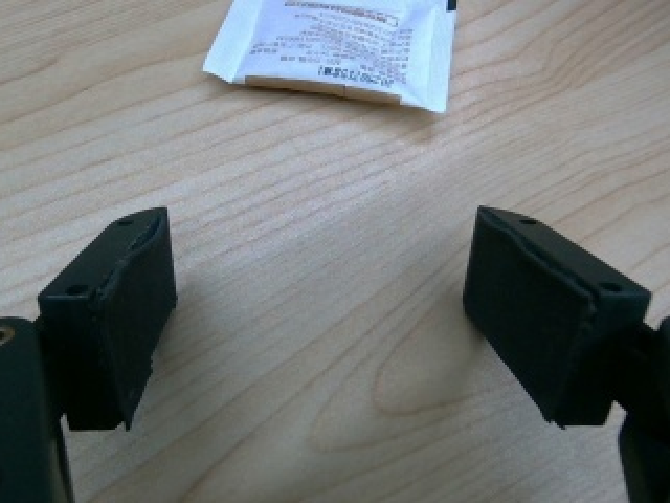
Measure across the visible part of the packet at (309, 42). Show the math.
True size ~ 6.8 cm
Edges: (220, 33), (449, 57)
Size in pixels = sqrt((449 - 220)**2 + (57 - 33)**2) = 230 px
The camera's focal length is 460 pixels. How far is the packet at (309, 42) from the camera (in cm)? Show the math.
Depth = focal length * true size / size in pixels = 460 * 6.8 / 230 = 13.6 cm
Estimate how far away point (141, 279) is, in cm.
7.7
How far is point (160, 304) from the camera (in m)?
0.086
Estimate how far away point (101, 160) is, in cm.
12.1
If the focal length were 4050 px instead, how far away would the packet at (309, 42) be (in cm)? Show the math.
Depth = focal length * true size / size in pixels = 4050 * 6.8 / 230 = 119.7 cm
